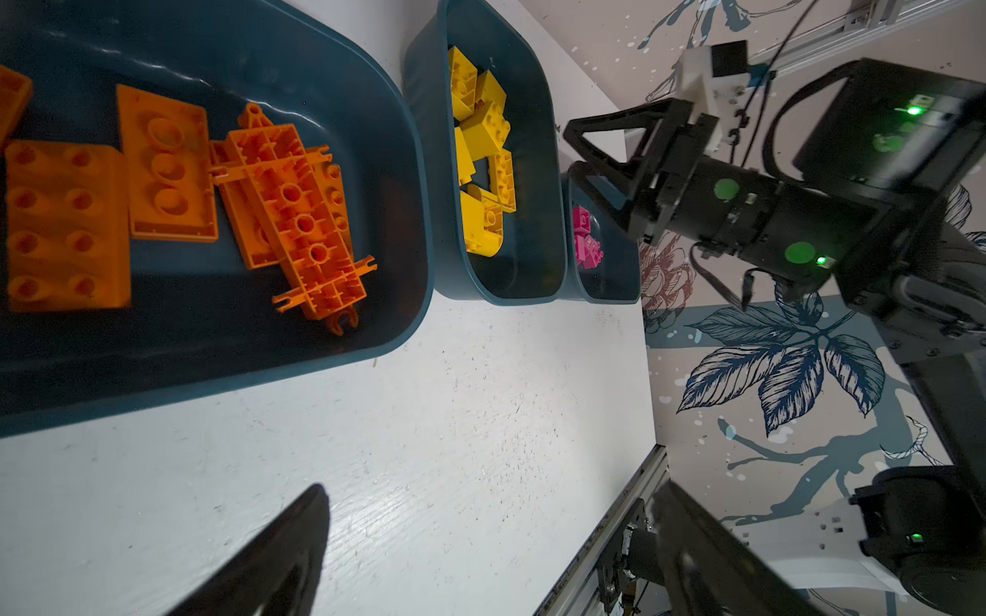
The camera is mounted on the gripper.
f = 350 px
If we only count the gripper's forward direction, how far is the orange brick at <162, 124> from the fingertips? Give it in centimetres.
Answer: About 12.4 centimetres, forward only.
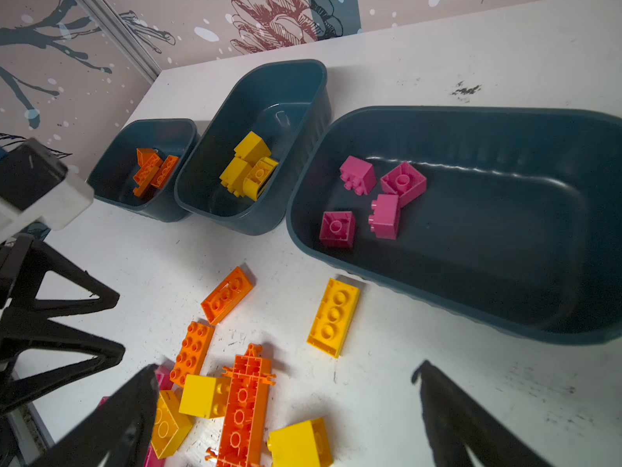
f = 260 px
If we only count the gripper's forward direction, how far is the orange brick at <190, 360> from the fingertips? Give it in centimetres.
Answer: About 14.3 centimetres, forward only.
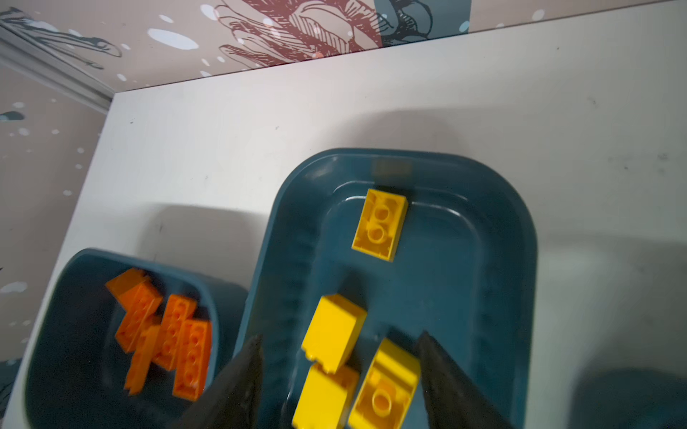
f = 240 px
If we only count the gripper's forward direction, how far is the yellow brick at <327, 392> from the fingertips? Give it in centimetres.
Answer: About 3.7 centimetres, forward only.
